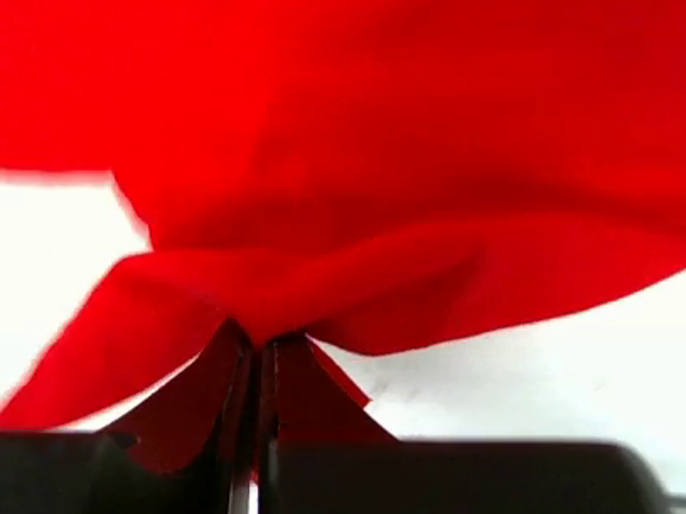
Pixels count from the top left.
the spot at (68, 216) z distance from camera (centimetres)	22.6
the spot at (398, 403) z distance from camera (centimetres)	25.4
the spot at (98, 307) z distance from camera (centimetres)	21.6
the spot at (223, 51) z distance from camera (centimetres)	18.9
